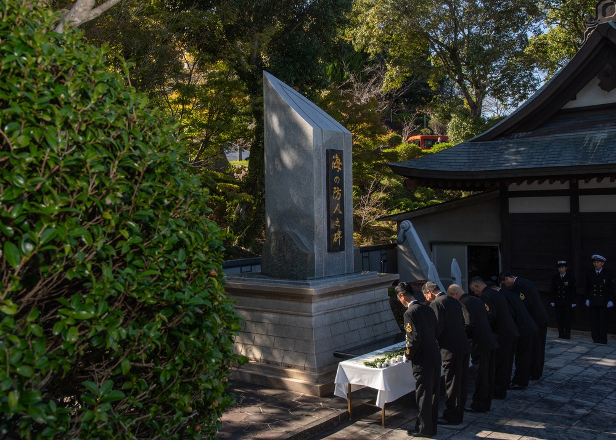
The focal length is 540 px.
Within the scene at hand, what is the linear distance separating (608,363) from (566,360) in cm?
69

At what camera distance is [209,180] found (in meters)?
16.8

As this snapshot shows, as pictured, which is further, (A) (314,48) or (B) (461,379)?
(A) (314,48)

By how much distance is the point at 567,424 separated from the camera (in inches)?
273

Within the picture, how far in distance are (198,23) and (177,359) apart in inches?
542

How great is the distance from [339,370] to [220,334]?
3.26m

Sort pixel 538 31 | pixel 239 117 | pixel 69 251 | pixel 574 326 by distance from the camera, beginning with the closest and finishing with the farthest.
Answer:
1. pixel 69 251
2. pixel 574 326
3. pixel 239 117
4. pixel 538 31

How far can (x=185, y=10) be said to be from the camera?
1706 cm

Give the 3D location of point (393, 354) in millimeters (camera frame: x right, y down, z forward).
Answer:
(1130, 1780, 7195)

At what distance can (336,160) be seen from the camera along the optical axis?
898 centimetres

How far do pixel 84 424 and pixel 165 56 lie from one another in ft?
40.8

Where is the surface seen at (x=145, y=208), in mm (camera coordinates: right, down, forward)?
(-1077, -76, 3600)

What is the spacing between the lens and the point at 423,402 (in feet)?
21.2

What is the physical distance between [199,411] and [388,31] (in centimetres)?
2389

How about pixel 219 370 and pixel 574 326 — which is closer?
pixel 219 370

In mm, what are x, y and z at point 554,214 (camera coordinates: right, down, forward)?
(5752, -122, 12641)

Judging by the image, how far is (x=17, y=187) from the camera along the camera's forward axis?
2.88 metres

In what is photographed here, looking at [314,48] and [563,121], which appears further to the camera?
[314,48]

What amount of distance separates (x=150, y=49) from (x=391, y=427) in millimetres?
11021

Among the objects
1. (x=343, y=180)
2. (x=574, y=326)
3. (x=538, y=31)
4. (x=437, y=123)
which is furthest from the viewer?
(x=437, y=123)

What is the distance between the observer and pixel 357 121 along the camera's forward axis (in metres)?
18.4

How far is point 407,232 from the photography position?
39.5 ft

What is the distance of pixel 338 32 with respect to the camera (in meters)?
21.2
